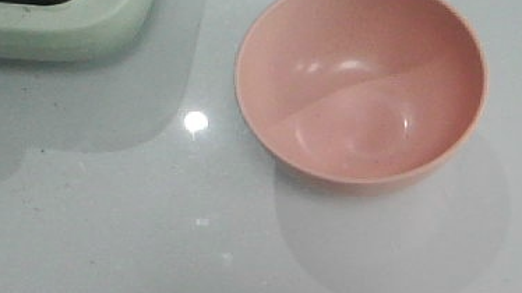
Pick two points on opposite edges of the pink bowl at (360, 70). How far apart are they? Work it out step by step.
Actual size ≈ 13.5 cm
Opposite edges: (236, 81), (485, 81)
Size in pixels = 485 − 236 = 249 px
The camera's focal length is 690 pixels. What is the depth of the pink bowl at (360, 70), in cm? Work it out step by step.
Depth = focal length × actual size / size in pixels = 690 × 13.5 / 249 = 37.4 cm
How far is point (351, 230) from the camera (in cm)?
39.3
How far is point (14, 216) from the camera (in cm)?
39.2
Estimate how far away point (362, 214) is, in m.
0.397
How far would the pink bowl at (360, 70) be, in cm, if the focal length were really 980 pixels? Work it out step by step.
Depth = focal length × actual size / size in pixels = 980 × 13.5 / 249 = 53.1 cm
